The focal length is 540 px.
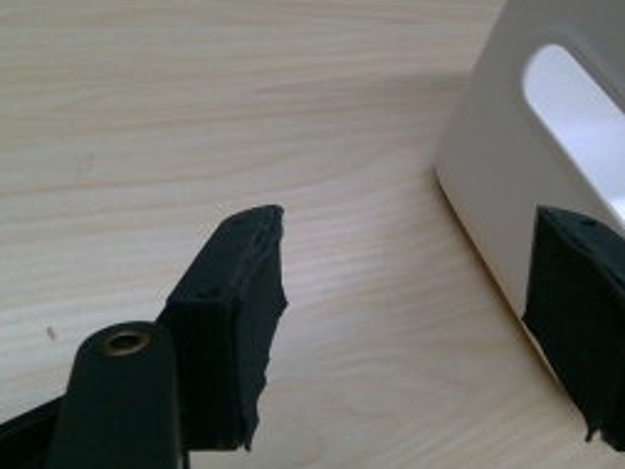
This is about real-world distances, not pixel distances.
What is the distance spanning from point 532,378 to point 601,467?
4.3 cm

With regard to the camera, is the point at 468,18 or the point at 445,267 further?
the point at 468,18

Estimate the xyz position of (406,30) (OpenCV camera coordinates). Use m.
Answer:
(0.066, -0.144, 0.370)

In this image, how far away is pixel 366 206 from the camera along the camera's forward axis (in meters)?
0.269

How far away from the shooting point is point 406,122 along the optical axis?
0.312 meters

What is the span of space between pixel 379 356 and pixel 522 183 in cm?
9.3

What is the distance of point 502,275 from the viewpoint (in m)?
0.237

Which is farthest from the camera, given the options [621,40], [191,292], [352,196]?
[352,196]

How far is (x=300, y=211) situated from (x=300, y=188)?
0.044ft

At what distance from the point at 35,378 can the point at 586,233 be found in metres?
0.185

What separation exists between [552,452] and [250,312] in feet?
0.611

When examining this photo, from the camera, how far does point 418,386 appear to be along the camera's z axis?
218 mm

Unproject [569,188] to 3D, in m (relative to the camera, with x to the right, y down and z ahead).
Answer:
(0.095, -0.017, 0.189)

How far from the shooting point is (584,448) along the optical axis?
0.216 m

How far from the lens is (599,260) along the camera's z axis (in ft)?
0.251

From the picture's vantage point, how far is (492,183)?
0.230 m

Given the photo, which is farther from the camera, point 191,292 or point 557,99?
point 557,99

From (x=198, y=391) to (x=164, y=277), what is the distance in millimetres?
155

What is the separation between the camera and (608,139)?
13.11 inches

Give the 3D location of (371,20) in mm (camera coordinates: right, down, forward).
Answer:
(42, -149, 367)

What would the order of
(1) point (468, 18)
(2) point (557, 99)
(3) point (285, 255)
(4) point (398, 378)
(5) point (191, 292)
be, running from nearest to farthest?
(5) point (191, 292), (4) point (398, 378), (3) point (285, 255), (2) point (557, 99), (1) point (468, 18)

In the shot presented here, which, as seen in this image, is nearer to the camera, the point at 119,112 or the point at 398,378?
the point at 398,378

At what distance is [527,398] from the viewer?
8.81 inches
